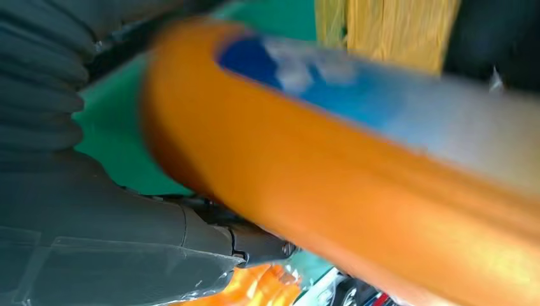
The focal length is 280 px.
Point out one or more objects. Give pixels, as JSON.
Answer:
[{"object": "blurred bottle", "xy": [356, 192]}]

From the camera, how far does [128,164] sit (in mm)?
233

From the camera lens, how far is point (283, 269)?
441mm

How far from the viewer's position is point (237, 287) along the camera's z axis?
33.8 centimetres
